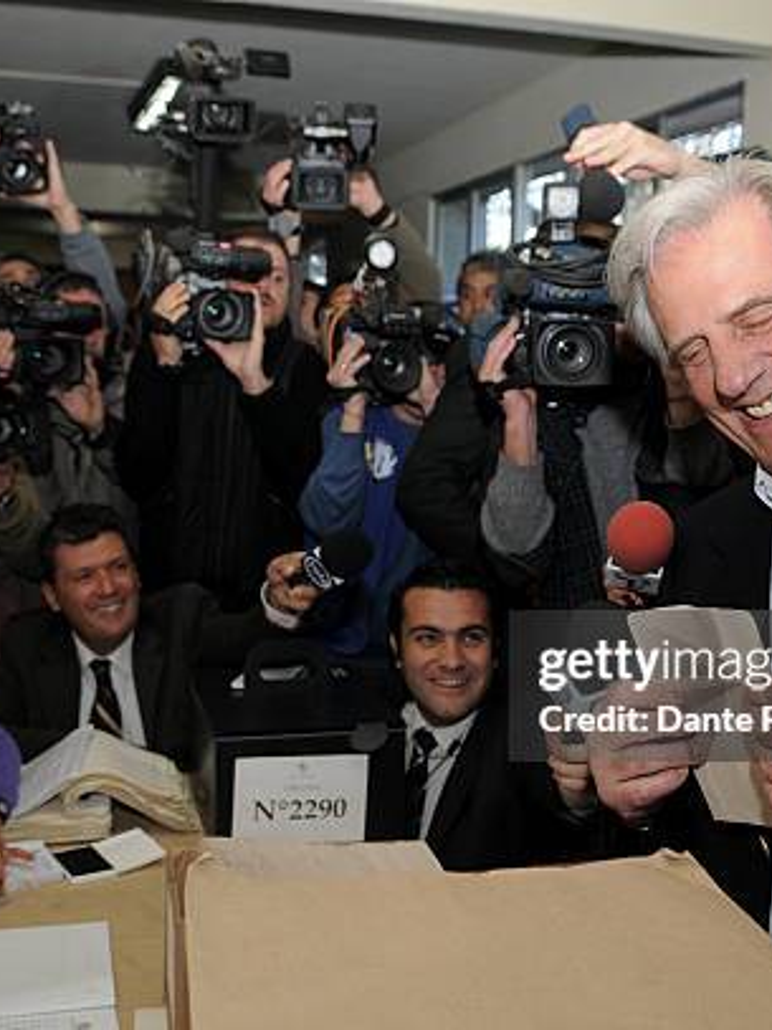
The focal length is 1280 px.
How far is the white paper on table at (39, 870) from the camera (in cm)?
171.8
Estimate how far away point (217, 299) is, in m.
2.682
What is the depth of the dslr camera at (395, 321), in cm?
247.9
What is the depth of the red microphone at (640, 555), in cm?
135.9
